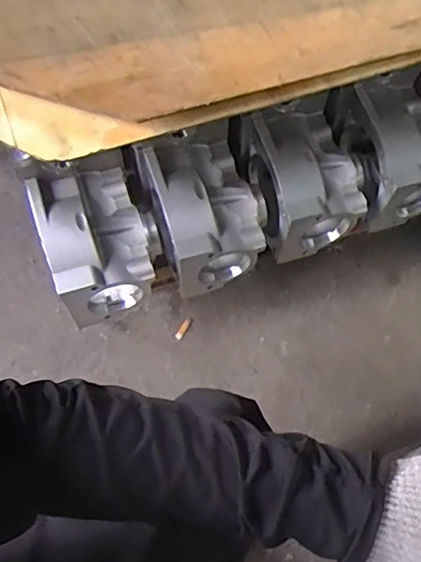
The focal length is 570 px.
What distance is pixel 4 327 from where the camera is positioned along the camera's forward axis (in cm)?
105.4

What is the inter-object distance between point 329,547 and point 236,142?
2.119 feet

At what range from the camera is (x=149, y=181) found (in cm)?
84.0

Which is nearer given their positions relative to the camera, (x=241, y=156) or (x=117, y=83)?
(x=117, y=83)

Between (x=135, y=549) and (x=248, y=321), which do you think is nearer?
(x=135, y=549)

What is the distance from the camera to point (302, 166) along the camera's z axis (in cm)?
80.4

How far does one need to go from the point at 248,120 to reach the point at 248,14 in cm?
19.1

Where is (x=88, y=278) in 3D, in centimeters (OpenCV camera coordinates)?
(-15.6, -0.3, 74.3)

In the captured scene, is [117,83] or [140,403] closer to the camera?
[140,403]

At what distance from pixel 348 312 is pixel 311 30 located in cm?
54.9

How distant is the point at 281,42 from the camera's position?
2.019ft

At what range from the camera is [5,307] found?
42.05 inches

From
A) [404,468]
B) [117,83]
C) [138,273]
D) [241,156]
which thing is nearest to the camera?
[404,468]

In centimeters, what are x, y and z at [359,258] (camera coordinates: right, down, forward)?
(27.9, -4.0, 107.2)

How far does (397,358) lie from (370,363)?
0.154 ft

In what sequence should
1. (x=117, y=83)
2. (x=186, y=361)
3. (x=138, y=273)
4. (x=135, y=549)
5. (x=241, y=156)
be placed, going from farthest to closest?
(x=186, y=361), (x=241, y=156), (x=138, y=273), (x=117, y=83), (x=135, y=549)

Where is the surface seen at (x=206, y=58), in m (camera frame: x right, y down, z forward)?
(-0.004, -0.226, 0.612)

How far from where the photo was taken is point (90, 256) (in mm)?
770

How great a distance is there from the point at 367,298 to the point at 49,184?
587 millimetres

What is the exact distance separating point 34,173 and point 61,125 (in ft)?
0.58

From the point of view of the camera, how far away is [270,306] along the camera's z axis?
1.05 meters

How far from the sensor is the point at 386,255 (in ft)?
3.51

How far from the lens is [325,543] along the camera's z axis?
312 millimetres
